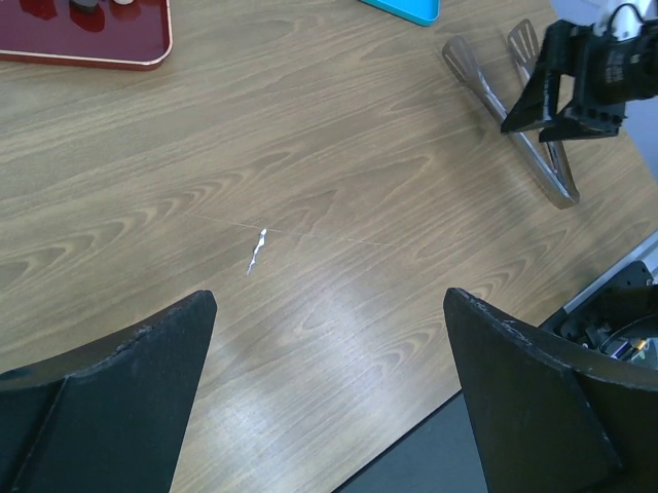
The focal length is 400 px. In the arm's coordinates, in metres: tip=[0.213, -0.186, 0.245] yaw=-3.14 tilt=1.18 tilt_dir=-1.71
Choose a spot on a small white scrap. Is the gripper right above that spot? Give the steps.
Small white scrap: at (261, 238)
Where the gripper would land: (246, 336)
Offset right in the picture ≈ 0.009 m
Offset up in the picture ≈ 0.093 m
Picture right, in the arm's axes = (cos(yaw), sin(yaw)) = (cos(-3.14), sin(-3.14)) = (-1.000, -0.002)
Picture up, in the arm's axes = (-sin(yaw), cos(yaw)) = (0.002, -1.000)
Move = offset right × picture right + offset up × picture up = 0.009 × (-1.000, -0.002) + 0.093 × (0.002, -1.000) = (-0.009, -0.093) m
Target = tip + move = (0.213, -0.186) + (-0.009, -0.093) = (0.204, -0.279) m
Distance to move = √((-0.009)² + (-0.093)²) = 0.093 m
Lined up (within 0.02 m)? 0.093 ≥ 0.02, so no
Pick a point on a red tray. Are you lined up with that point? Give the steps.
Red tray: at (44, 31)
Where the gripper would land: (246, 336)
Offset right in the picture ≈ -0.200 m
Offset up in the picture ≈ 0.269 m
Picture right, in the arm's axes = (cos(yaw), sin(yaw)) = (cos(-3.14), sin(-3.14)) = (-1.000, -0.002)
Picture up, in the arm's axes = (-sin(yaw), cos(yaw)) = (0.002, -1.000)
Move = offset right × picture right + offset up × picture up = -0.200 × (-1.000, -0.002) + 0.269 × (0.002, -1.000) = (0.201, -0.269) m
Target = tip + move = (0.213, -0.186) + (0.201, -0.269) = (0.414, -0.455) m
Distance to move = √(0.201² + (-0.269)²) = 0.336 m
Lined up (within 0.02 m)? 0.336 ≥ 0.02, so no
